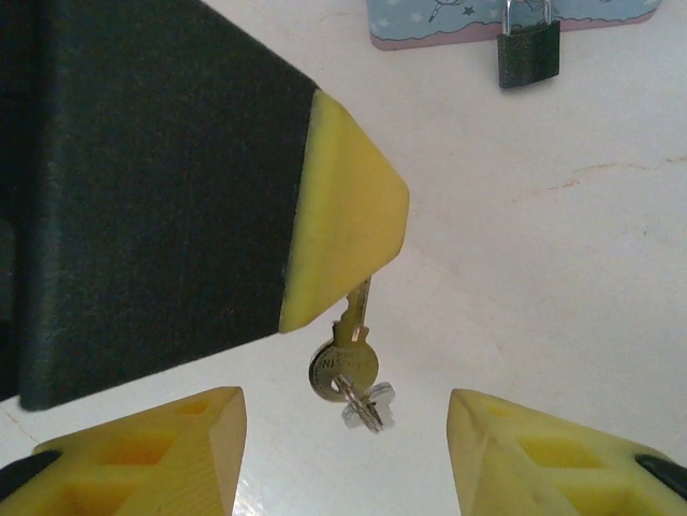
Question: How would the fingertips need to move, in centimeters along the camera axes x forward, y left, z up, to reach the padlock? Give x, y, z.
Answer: 13.5, -10.2, 14.6

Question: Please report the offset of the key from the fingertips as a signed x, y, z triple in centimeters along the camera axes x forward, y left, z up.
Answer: 0.1, 0.0, 1.1

